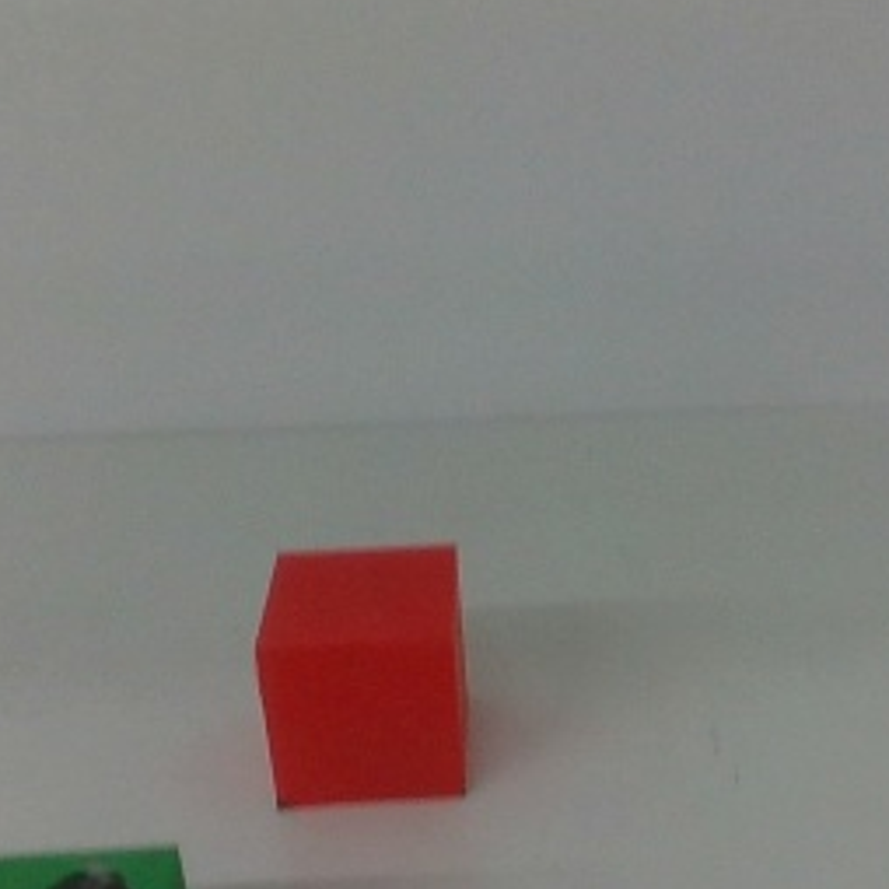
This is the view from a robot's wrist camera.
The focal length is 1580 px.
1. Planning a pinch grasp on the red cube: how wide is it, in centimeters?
5.1 cm
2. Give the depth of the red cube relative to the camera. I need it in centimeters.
39.2 cm
